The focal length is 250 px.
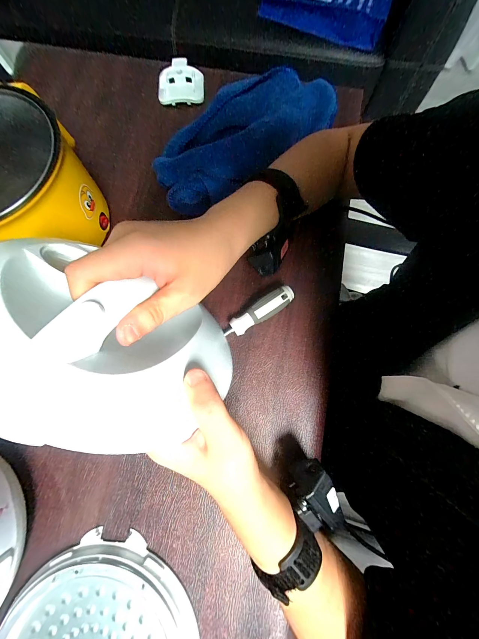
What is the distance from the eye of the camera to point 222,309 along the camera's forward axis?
0.336 m

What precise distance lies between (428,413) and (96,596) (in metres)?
0.360

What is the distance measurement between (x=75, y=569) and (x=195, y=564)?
0.120m

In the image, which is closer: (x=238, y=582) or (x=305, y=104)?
(x=238, y=582)

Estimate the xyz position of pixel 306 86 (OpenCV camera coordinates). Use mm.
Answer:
(81, -282, 306)

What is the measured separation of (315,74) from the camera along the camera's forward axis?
0.295 m

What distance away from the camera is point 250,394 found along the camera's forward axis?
312 mm

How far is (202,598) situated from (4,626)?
0.193m

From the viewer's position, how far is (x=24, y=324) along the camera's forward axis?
0.132 m

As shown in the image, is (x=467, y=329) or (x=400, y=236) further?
(x=400, y=236)

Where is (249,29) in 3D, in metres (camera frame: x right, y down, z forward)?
(0.009, -0.259, 0.226)

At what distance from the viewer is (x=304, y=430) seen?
30.0 centimetres

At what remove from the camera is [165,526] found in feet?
0.926

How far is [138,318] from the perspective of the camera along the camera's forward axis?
0.154 metres

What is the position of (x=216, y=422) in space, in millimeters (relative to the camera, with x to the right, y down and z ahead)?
(-15, 67, 162)

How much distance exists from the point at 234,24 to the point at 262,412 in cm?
39.1

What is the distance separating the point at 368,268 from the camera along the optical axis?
1.193m

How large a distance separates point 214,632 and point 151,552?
0.098m

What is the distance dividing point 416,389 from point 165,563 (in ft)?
1.014

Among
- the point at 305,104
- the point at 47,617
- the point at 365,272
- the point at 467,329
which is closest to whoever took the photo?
the point at 467,329

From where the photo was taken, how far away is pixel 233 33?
24.5 cm

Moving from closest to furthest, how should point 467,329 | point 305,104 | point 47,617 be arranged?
point 467,329 < point 47,617 < point 305,104
